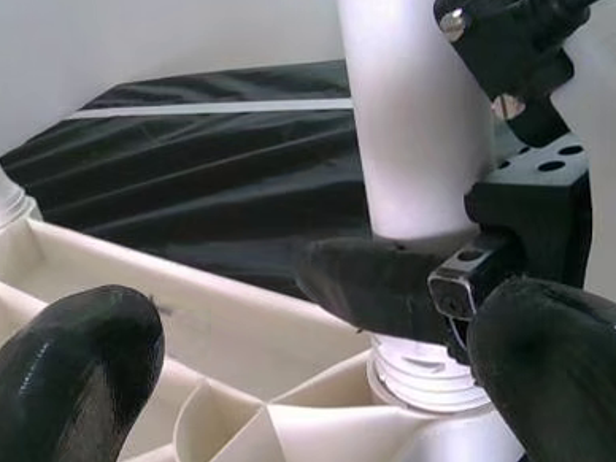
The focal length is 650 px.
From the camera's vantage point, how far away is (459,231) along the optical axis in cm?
19.0

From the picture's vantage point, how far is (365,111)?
19.0cm

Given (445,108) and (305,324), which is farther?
(305,324)

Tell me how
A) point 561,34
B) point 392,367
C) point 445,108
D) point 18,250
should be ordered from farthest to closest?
point 18,250 → point 392,367 → point 445,108 → point 561,34

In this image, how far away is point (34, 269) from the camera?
1.296ft

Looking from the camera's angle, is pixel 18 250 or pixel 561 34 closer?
pixel 561 34

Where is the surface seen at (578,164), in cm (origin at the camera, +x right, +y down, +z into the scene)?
(5.9, -1.4, 14.5)

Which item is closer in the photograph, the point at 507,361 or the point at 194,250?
the point at 507,361

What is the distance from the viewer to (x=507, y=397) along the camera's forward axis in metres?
0.092

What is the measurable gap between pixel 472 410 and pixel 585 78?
4.95 inches

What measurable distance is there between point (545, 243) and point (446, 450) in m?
0.102

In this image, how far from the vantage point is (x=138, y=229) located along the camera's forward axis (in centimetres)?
48.3

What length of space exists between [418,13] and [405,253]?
63mm

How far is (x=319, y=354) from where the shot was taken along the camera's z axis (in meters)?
0.267

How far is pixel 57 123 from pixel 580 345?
2.766 ft

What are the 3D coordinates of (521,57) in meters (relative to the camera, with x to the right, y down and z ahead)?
(0.042, -0.034, 0.132)

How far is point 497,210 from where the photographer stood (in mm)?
159

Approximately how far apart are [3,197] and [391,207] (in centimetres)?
31.6

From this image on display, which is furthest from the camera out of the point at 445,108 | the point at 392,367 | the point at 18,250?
the point at 18,250

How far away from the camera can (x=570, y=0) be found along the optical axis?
11.9cm

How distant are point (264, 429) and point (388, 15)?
0.140 meters

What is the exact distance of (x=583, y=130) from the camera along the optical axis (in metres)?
0.134

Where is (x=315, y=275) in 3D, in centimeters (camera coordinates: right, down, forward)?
(0.2, 1.5, 20.9)
